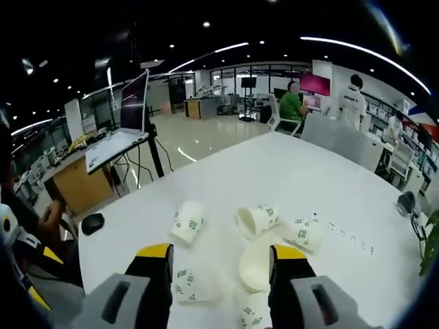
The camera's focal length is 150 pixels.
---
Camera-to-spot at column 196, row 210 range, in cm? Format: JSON {"value_cm": 29.5}
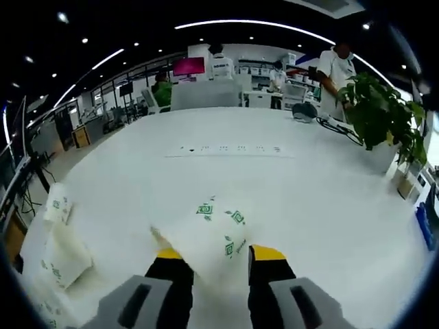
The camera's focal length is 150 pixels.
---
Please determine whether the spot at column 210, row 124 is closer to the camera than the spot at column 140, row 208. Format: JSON {"value": false}
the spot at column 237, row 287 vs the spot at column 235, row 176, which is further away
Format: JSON {"value": "spot at column 235, row 176"}
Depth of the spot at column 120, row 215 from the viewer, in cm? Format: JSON {"value_cm": 18.3}
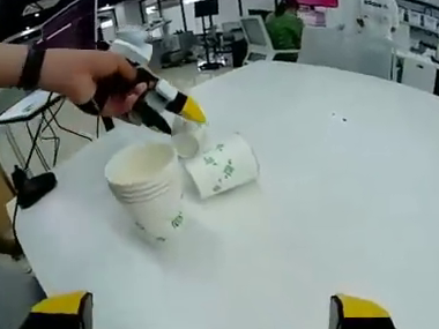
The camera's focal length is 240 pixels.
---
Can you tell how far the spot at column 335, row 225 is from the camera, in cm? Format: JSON {"value_cm": 26.2}
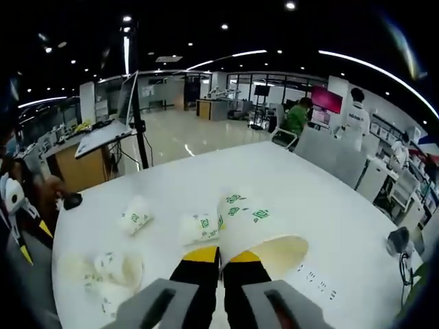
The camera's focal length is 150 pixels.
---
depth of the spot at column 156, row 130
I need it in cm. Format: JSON {"value_cm": 355.2}
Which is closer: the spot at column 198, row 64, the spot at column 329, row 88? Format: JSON {"value": "spot at column 329, row 88"}
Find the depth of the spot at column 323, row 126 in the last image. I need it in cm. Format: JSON {"value_cm": 193.0}
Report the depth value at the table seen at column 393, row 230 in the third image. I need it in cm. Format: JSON {"value_cm": 23.9}
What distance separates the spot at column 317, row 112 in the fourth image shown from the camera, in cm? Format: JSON {"value_cm": 192.1}
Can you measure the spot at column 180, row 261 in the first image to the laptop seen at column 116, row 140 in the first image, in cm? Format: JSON {"value_cm": 55.3}
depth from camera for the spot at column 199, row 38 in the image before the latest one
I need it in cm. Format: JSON {"value_cm": 483.7}
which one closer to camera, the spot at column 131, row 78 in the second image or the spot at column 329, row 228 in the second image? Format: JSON {"value": "spot at column 329, row 228 in the second image"}
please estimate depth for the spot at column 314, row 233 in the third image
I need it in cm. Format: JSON {"value_cm": 25.8}
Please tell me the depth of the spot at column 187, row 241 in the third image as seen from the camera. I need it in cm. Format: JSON {"value_cm": 27.0}
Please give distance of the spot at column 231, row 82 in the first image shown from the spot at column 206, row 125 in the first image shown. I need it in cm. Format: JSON {"value_cm": 266.6}
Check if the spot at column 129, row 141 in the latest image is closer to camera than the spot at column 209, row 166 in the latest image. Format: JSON {"value": false}
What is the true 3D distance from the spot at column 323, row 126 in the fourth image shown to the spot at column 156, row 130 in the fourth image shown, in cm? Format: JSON {"value_cm": 390.7}
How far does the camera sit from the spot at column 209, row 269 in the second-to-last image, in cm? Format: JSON {"value_cm": 23.6}
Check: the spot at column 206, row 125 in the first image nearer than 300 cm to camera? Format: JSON {"value": false}
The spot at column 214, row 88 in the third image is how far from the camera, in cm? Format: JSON {"value_cm": 76.7}
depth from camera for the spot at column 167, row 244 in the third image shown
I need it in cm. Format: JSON {"value_cm": 26.9}
